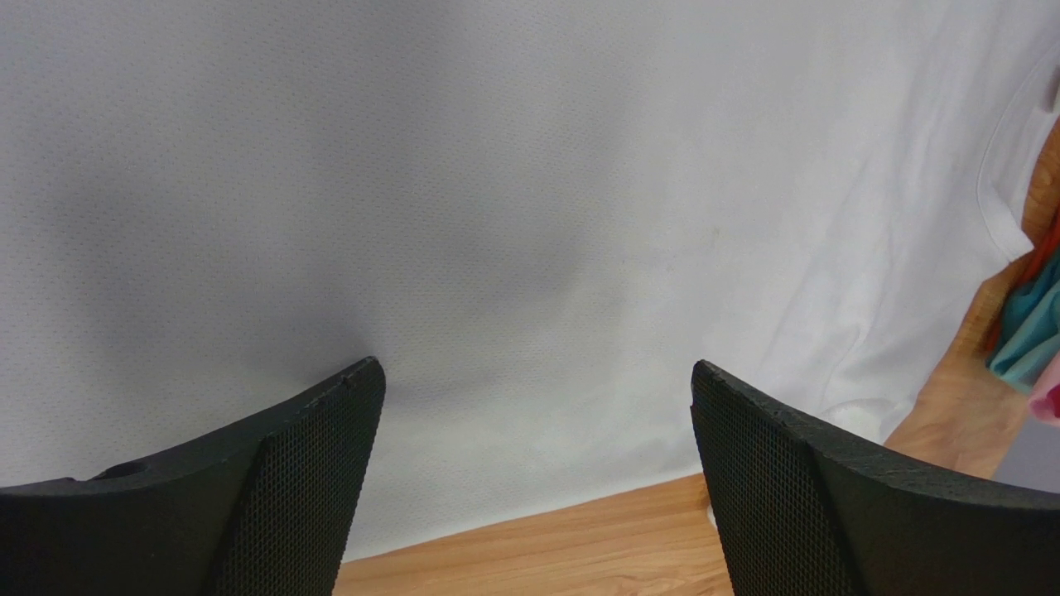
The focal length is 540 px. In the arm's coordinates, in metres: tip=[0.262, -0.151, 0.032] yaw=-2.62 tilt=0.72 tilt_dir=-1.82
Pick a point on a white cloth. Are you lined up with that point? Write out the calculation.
White cloth: pixel (539, 197)
Where the gripper would land, going straight down: (492, 337)
Error right in the picture ≈ 0.016 m
Error up in the picture ≈ 0.043 m
Picture right, in the arm's axes = (cos(yaw), sin(yaw)) = (cos(-2.62), sin(-2.62)) = (-0.867, -0.498)
Picture up, in the arm's axes = (-sin(yaw), cos(yaw)) = (0.498, -0.867)
Move = error right × picture right + error up × picture up = 0.016 × (-0.867, -0.498) + 0.043 × (0.498, -0.867) = (0.008, -0.045) m
New position = tip + move = (0.262, -0.151) + (0.008, -0.045) = (0.270, -0.196) m
Length of the move = √(0.008² + (-0.045)²) = 0.046 m
Lined up (within 0.02 m)? 0.046 ≥ 0.02, so no
